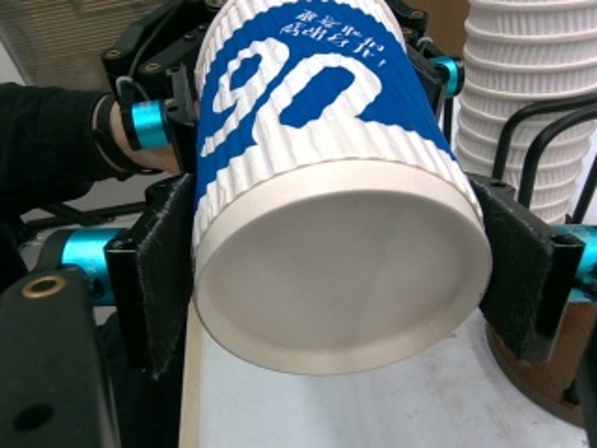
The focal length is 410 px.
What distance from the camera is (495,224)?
0.091 m

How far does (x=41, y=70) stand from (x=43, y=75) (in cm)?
3.3

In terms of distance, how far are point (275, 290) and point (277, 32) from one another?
0.195ft

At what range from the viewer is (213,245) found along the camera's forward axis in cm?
7.1

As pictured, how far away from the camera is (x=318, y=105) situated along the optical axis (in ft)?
0.254

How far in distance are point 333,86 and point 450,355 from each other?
218 mm

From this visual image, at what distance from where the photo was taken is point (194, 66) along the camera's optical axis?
0.155 m

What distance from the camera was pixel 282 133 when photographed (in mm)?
74

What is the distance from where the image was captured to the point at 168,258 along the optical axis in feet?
0.280

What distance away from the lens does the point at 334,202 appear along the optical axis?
0.220 ft

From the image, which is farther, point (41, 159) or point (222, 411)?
point (41, 159)

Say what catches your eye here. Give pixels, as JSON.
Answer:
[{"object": "black wire holder", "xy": [583, 114]}]

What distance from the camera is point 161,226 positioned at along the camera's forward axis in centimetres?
8.3

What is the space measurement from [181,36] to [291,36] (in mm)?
103

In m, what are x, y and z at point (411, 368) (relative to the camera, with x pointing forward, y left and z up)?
(0.246, -0.068, -0.088)

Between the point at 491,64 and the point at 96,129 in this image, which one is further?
the point at 96,129

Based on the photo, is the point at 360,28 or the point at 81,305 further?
the point at 360,28

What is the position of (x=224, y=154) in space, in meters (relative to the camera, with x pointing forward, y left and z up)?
(0.079, 0.014, 0.014)
